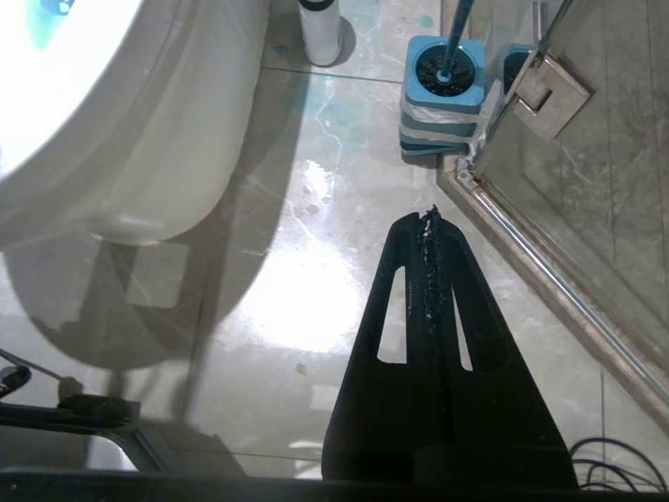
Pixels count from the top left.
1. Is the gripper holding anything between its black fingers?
No, the gripper's fingers are not holding anything.
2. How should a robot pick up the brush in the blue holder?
Grip its handle and lift upward.
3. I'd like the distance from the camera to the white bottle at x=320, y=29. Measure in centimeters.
The white bottle at x=320, y=29 has a depth from the camera of 68.3 centimeters.
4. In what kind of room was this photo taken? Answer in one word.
Bathroom
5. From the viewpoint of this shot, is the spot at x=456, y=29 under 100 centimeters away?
Yep.
